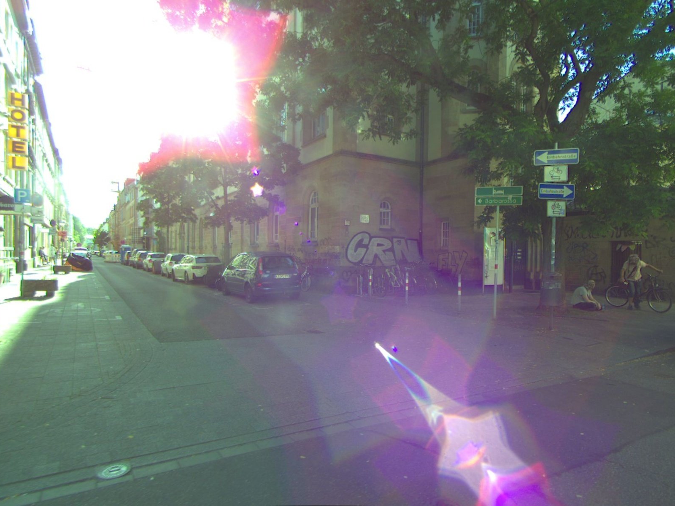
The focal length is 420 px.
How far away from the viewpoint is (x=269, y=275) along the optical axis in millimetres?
12801

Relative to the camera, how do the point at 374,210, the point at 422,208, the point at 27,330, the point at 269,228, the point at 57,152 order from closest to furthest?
the point at 27,330, the point at 374,210, the point at 422,208, the point at 269,228, the point at 57,152

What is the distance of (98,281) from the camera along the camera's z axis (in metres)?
16.6

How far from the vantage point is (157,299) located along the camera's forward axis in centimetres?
1192

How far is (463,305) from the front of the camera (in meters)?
11.5

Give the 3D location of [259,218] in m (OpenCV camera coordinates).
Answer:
(-4.30, -1.81, 22.68)

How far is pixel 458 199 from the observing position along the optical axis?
16.0 metres

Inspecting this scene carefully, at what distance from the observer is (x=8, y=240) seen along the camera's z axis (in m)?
22.6

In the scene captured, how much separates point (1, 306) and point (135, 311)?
3051 mm

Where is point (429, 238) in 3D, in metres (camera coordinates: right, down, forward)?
(3.77, -0.59, 17.28)

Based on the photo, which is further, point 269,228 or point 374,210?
point 269,228

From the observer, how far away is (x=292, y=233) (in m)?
18.8

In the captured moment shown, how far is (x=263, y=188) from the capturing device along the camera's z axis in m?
19.6

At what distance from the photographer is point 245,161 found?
59.4 ft

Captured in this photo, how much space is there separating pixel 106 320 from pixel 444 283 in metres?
12.0

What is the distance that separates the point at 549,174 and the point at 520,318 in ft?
10.2

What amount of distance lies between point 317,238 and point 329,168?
278 cm

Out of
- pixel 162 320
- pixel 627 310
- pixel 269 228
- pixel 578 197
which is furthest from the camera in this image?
pixel 269 228

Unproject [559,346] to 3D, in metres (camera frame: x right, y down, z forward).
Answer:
(3.76, 1.52, 7.19)

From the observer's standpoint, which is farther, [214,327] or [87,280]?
[87,280]

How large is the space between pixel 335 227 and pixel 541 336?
9220 mm

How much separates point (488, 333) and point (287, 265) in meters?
6.90

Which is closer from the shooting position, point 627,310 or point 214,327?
point 214,327
